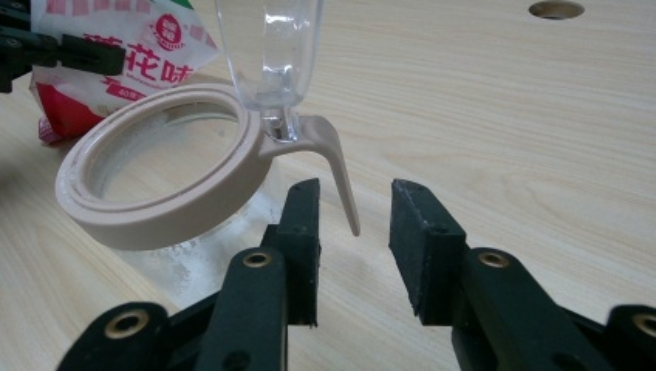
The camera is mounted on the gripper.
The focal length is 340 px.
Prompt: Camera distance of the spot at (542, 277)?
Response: About 16.3 cm.

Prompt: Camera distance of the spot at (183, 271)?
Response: About 12.9 cm.

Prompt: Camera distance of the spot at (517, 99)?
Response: About 25.7 cm.

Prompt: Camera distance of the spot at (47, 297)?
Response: About 19.8 cm.

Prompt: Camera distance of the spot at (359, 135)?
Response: About 25.5 cm.

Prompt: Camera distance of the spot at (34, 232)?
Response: About 23.7 cm.

